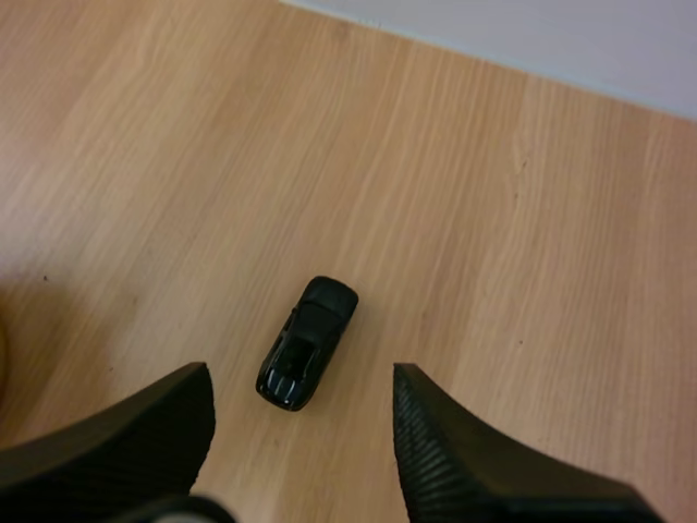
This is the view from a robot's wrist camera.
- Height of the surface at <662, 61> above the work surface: 3.1 centimetres
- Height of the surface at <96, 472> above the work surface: 14.0 centimetres
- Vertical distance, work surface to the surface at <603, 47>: 3.0 centimetres
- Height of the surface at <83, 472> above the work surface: 14.3 centimetres
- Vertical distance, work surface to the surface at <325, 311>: 1.8 centimetres
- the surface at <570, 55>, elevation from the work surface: 1.9 centimetres
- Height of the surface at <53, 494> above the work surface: 14.8 centimetres
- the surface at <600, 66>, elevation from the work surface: 1.8 centimetres
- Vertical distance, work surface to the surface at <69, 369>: 0.0 centimetres
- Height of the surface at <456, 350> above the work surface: 0.0 centimetres
